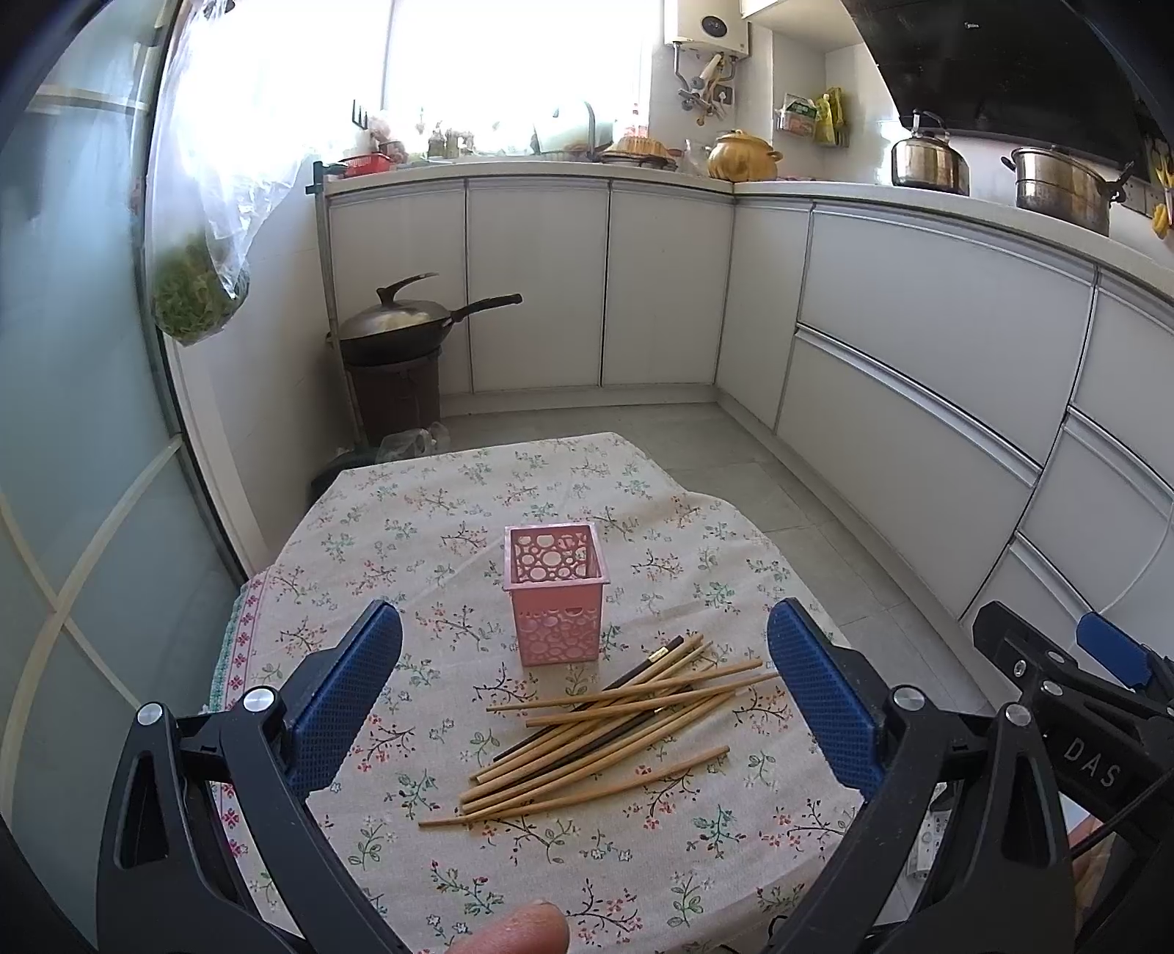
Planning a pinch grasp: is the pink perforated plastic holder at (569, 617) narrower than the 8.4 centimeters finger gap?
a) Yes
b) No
a

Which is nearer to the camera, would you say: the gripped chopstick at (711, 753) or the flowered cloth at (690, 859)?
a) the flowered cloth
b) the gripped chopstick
a

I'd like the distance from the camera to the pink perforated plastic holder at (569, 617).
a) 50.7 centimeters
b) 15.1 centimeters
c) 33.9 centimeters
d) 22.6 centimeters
c

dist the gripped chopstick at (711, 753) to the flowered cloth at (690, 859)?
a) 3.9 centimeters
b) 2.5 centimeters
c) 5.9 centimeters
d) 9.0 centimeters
d

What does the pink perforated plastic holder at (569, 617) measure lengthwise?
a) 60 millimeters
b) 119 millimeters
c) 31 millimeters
b

